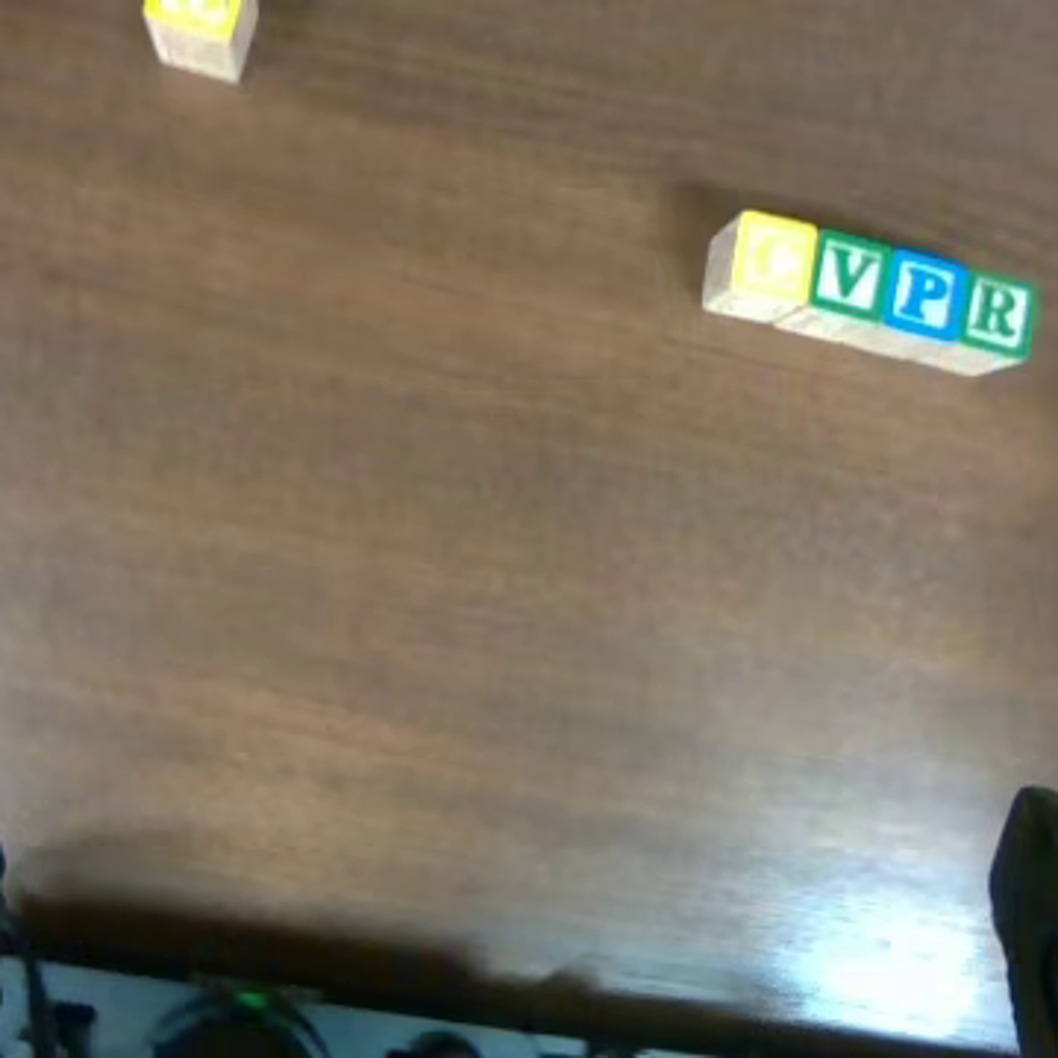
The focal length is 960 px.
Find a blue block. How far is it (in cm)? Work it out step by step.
Location: (927, 277)
Edges: (921, 337), (932, 255)
Size in the image = sqrt((932 - 921)^2 + (337 - 255)^2) = 83 px
True size ≈ 3.0 cm
Depth = focal length * true size / size in the image = 960 * 3.0 / 83 = 34.7 cm
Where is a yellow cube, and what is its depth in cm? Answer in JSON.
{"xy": [216, 54], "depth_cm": 33.5}
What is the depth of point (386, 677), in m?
0.348
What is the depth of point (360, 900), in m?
0.343
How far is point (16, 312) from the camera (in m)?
0.335
